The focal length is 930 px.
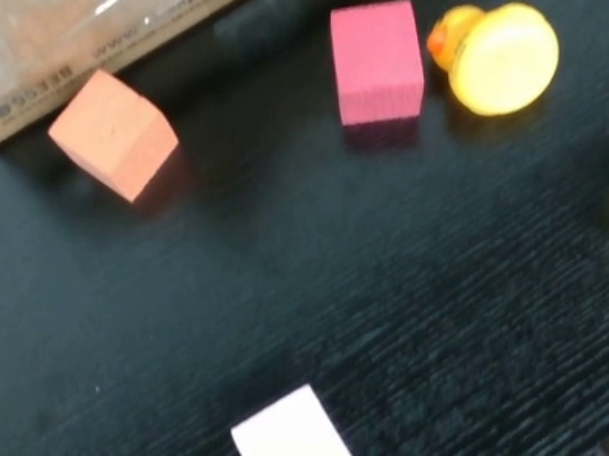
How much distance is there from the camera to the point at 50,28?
38.9 cm

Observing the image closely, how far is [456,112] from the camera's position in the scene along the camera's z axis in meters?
0.43

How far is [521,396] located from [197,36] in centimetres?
22.8

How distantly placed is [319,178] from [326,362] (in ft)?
0.28

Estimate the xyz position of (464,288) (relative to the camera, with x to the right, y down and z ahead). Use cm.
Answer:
(6.9, 2.6, 40.5)

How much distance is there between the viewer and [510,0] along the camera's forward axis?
0.45 meters

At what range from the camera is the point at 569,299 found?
1.307ft

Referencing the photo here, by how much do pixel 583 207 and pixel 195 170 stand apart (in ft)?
0.57

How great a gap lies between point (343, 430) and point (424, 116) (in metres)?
0.15

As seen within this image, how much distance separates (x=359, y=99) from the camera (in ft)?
1.35

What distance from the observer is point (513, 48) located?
15.64 inches

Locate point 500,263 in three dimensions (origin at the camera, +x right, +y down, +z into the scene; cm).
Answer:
(8.5, 1.6, 40.7)

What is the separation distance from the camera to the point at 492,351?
1.294ft

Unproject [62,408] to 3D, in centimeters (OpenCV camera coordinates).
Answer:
(-10.6, 7.9, 40.5)

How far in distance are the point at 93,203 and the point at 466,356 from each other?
18.4cm

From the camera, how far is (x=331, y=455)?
1.171ft

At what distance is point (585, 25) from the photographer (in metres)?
0.44
